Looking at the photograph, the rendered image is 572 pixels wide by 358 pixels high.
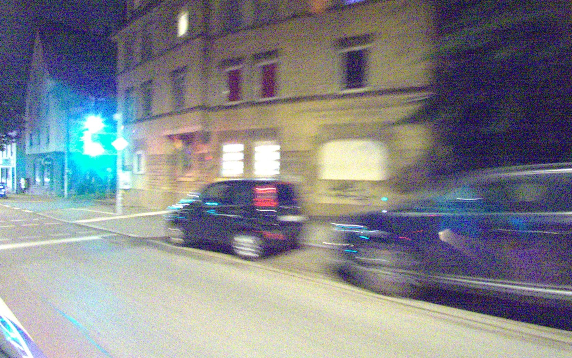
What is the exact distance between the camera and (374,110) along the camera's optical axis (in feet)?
36.9

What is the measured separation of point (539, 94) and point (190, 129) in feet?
41.6

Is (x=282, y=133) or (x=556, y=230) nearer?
(x=556, y=230)

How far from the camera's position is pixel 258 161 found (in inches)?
535

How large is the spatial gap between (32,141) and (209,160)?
97.5ft

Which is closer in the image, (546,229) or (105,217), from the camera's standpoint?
(546,229)

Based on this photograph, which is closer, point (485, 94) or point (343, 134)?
point (485, 94)

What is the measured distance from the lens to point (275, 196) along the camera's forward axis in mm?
6096

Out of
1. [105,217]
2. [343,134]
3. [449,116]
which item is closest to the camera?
[449,116]

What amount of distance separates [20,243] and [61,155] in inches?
941

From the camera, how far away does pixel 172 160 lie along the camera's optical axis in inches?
653

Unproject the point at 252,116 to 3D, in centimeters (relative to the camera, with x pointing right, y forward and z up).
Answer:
(-140, 1335, 252)

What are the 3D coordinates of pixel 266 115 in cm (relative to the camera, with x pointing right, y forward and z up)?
(-80, 1305, 251)

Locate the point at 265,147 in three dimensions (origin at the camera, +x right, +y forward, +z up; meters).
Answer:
(-0.86, 13.34, 1.26)

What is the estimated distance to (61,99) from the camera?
27371 millimetres

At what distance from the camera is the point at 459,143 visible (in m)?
13.3

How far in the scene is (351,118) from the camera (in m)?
11.6

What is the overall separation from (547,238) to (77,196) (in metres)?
30.5

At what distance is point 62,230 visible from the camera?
10289 mm

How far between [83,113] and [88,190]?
6.80 meters

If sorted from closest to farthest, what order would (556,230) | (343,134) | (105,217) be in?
1. (556,230)
2. (343,134)
3. (105,217)

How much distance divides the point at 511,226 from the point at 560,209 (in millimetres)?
480

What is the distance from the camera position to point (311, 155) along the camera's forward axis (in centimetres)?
1217
